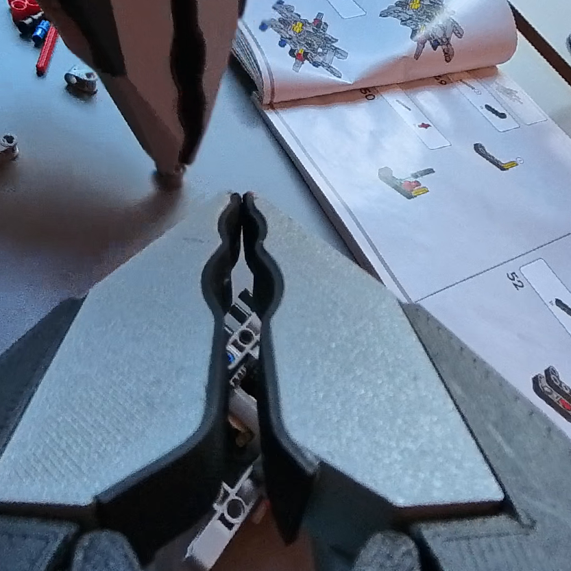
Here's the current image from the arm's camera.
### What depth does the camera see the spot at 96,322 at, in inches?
3.5 in

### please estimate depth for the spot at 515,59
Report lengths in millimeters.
400 mm

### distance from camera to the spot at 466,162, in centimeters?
31.4 cm

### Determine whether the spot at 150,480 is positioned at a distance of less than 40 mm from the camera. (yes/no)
No

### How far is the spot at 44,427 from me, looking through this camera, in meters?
0.072 m

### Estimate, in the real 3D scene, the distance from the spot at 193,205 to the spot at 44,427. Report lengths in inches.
7.2 in

